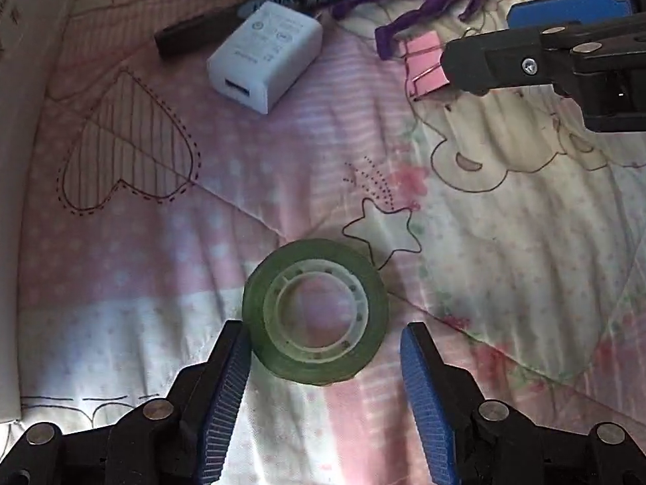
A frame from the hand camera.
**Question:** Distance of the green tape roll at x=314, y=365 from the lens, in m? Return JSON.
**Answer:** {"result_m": 0.128}

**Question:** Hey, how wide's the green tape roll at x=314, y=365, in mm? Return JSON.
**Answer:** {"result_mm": 49}

